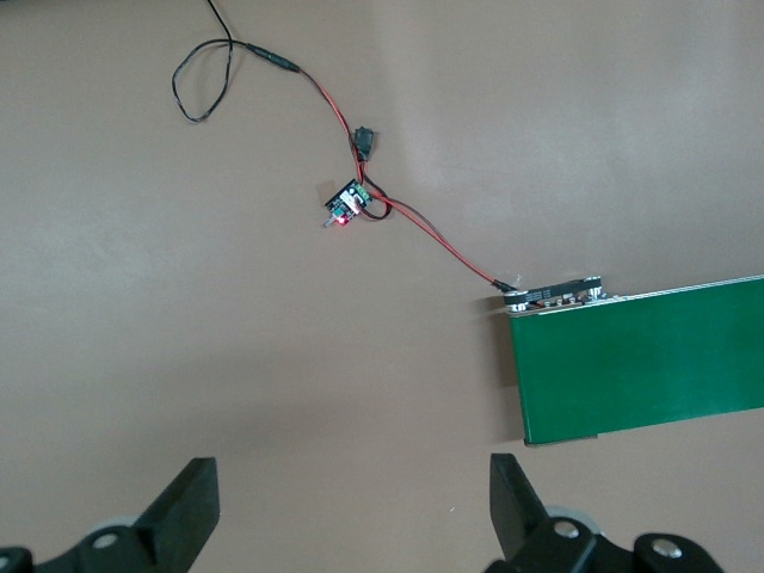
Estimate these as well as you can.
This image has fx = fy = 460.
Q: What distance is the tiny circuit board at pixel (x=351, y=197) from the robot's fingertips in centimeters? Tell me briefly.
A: Looks like 43.4 cm.
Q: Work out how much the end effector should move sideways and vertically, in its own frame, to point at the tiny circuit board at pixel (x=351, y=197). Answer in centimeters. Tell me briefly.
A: Move 3.2 cm left and 14.1 cm up.
